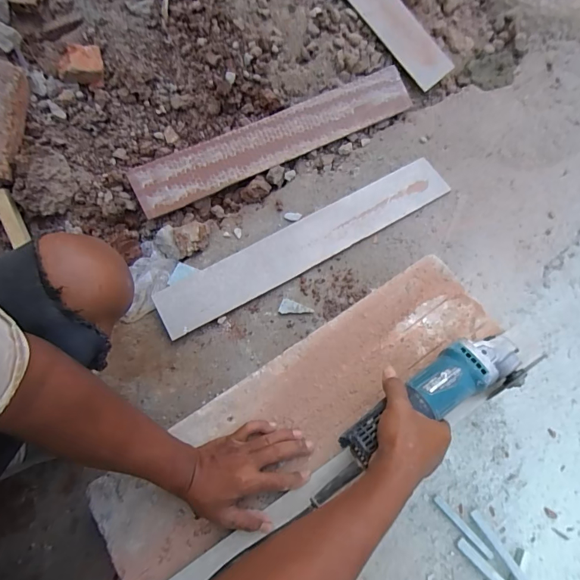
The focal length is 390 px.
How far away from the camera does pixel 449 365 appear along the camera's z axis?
0.468 m

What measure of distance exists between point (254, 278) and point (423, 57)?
0.628 meters

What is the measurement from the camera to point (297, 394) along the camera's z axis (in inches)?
21.10

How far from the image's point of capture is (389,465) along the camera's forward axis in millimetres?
376

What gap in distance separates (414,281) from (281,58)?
1.897 ft

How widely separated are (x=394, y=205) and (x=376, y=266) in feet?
0.433

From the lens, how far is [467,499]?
1.871ft

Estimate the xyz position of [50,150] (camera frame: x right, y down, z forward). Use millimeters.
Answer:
(-420, -244, 683)

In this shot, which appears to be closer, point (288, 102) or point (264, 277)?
point (264, 277)

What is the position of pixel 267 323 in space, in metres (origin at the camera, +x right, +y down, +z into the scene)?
(-0.039, 0.058, 0.686)

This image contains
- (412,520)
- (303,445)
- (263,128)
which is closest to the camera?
(303,445)

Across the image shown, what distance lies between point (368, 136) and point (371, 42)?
220 mm

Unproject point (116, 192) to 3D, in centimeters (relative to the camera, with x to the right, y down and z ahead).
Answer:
(-33.0, -18.5, 74.0)

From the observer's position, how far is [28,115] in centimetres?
69.3

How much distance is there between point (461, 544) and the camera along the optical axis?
0.545 metres

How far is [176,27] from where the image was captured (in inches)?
30.56

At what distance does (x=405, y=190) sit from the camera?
76.6 centimetres

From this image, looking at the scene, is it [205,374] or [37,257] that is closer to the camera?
[37,257]

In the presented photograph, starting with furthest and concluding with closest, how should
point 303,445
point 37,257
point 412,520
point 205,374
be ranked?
point 205,374
point 412,520
point 303,445
point 37,257

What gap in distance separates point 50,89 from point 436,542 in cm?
97.7

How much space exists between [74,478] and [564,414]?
77.3 centimetres

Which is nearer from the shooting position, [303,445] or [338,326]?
[303,445]

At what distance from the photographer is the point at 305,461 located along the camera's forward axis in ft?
1.643
